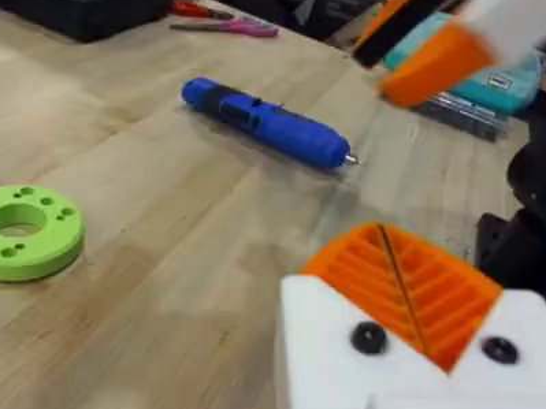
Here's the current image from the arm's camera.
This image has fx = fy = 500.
The camera's distance to the spot at pixel (x=456, y=168) comes out to 66.5 cm.
The camera's distance to the spot at pixel (x=71, y=379) comes out to 28.9 cm.
The camera's distance to the spot at pixel (x=491, y=125) comes out to 75.7 cm.
The camera's distance to the spot at pixel (x=429, y=383) comes out to 10.1 cm.
